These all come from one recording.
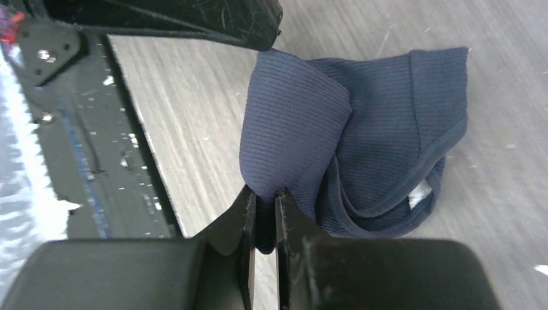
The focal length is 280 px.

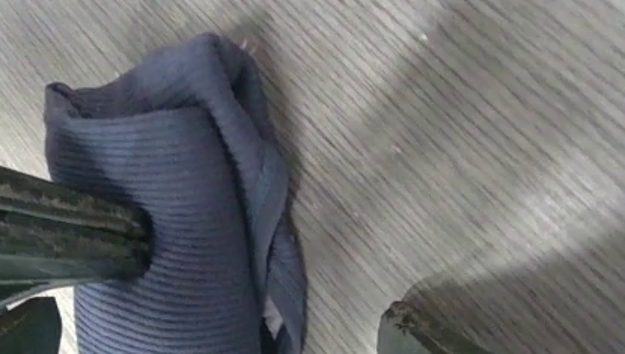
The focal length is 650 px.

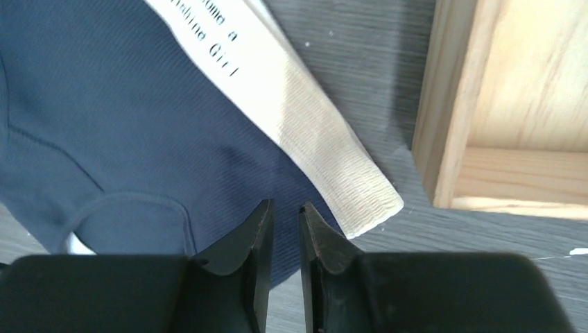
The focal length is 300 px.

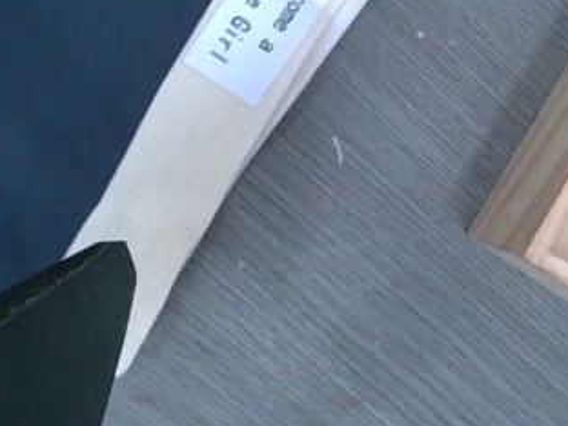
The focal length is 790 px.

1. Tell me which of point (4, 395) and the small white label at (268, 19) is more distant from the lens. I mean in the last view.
small white label at (268, 19)
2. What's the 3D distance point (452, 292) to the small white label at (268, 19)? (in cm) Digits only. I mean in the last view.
11.7
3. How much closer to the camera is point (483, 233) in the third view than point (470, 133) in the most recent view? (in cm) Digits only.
11.4
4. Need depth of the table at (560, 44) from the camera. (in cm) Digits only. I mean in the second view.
11.7
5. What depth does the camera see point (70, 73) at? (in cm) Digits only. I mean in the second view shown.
20.7
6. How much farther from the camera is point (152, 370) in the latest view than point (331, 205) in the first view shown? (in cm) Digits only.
12.6
